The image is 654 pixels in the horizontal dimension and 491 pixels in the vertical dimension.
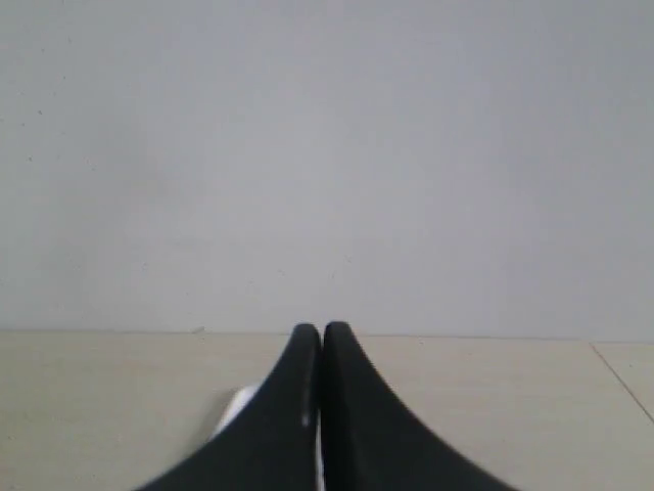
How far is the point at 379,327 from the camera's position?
770mm

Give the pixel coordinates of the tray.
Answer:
(233, 408)

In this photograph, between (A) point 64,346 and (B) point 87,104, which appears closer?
(B) point 87,104

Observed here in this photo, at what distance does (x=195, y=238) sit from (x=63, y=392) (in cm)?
26.2

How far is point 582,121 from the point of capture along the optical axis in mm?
647

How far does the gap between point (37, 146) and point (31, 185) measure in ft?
0.195

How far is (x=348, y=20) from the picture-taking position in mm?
626

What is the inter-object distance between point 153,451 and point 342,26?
1.790 feet

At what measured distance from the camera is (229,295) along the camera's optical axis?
0.766m

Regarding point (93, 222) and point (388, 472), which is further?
point (93, 222)

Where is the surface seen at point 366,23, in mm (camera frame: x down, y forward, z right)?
(-248, 626, 51)

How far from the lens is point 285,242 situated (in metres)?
0.732

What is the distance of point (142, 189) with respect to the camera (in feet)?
2.356

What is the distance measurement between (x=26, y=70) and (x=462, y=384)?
71.2 centimetres

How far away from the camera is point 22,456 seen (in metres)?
0.559

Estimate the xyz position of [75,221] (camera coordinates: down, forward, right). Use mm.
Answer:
(-3, 741, -365)

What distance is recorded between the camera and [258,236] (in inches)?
28.79

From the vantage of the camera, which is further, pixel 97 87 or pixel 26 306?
pixel 26 306
